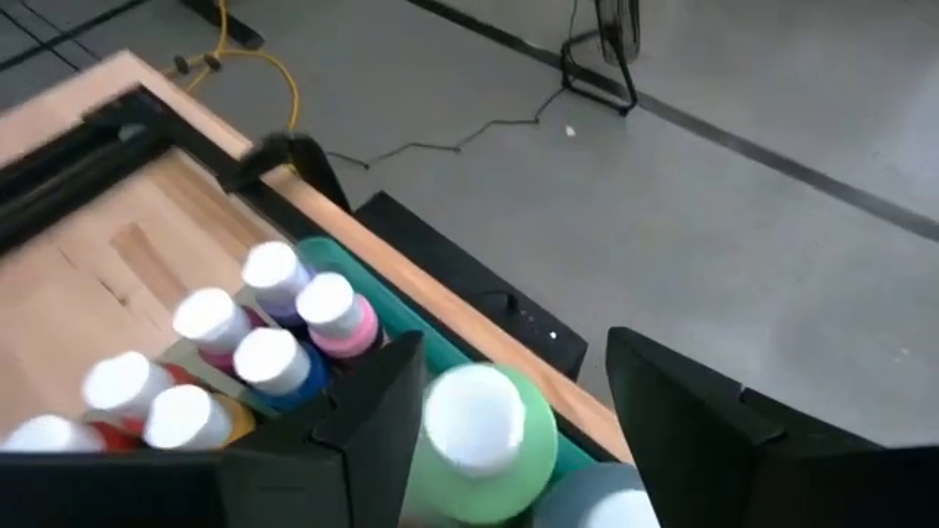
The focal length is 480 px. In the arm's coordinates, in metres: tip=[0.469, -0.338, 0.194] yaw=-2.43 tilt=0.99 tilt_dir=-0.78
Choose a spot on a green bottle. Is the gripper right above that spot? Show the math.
Green bottle: pixel (487, 440)
Where the gripper would land: (531, 417)
Gap right in the picture ≈ -0.011 m
Gap up in the picture ≈ -0.013 m
Picture right, in the arm's axes = (cos(yaw), sin(yaw)) = (cos(-2.43), sin(-2.43)) = (-0.757, -0.653)
Picture up, in the arm's axes = (-sin(yaw), cos(yaw)) = (0.653, -0.757)
Move = gap right * picture right + gap up * picture up = -0.011 * (-0.757, -0.653) + (-0.013) * (0.653, -0.757) = (0.000, 0.017) m
Goal = tip + move = (0.469, -0.338) + (0.000, 0.017) = (0.469, -0.321) m
Distance to move = sqrt(0.000^2 + 0.017^2) = 0.017 m
Lined up (within 0.02 m)? 0.017 < 0.02, so yes
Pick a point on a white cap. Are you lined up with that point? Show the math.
White cap: pixel (187, 426)
Where the gripper would land: (531, 417)
Gap right in the picture ≈ -0.142 m
Gap up in the picture ≈ 0.010 m
Picture right, in the arm's axes = (cos(yaw), sin(yaw)) = (cos(-2.43), sin(-2.43)) = (-0.757, -0.653)
Picture up, in the arm's axes = (-sin(yaw), cos(yaw)) = (0.653, -0.757)
Move = gap right * picture right + gap up * picture up = -0.142 * (-0.757, -0.653) + 0.010 * (0.653, -0.757) = (0.114, 0.085) m
Goal = tip + move = (0.469, -0.338) + (0.114, 0.085) = (0.583, -0.253) m
Distance to move = sqrt(0.114^2 + 0.085^2) = 0.142 m
Lined up (within 0.02 m)? 0.142 >= 0.02, so no
